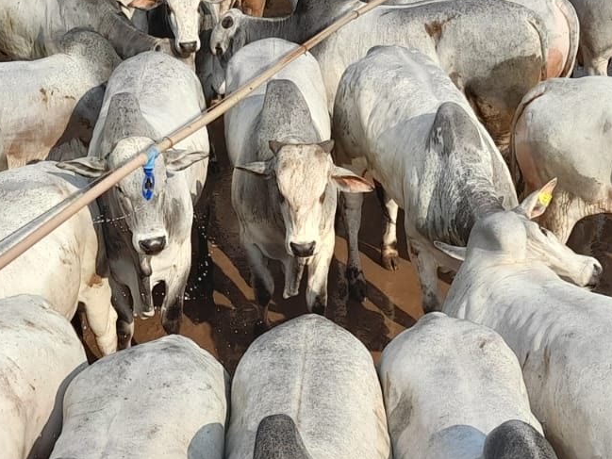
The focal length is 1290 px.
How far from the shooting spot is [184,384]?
5.49m

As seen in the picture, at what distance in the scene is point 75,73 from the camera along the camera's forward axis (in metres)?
8.80

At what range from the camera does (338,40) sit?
9309mm

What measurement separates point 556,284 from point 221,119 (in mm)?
4133

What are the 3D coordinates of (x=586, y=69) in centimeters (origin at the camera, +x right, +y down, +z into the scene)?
(234, -134, 1074)

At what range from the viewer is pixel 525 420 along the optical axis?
16.8ft

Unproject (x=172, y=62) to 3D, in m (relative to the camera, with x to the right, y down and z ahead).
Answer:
(-0.89, -1.12, 8.63)

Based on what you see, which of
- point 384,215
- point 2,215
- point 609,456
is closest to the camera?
point 609,456

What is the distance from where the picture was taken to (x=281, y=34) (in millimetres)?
9729

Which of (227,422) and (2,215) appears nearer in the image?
(227,422)

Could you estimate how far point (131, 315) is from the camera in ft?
25.1

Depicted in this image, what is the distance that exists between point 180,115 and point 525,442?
161 inches

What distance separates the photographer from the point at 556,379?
5.45 m

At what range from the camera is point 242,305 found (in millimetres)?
8378

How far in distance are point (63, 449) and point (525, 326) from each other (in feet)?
6.96

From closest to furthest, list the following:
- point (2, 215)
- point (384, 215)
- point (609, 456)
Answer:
1. point (609, 456)
2. point (2, 215)
3. point (384, 215)

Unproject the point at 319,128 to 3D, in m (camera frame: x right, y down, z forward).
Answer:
(0.09, -0.66, 8.41)

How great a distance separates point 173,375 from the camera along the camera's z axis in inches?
217

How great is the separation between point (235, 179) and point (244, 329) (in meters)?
0.95

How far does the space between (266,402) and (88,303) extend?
2.34 metres

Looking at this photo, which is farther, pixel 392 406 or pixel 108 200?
pixel 108 200

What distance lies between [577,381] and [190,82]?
4116 mm

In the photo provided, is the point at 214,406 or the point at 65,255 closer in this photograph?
the point at 214,406
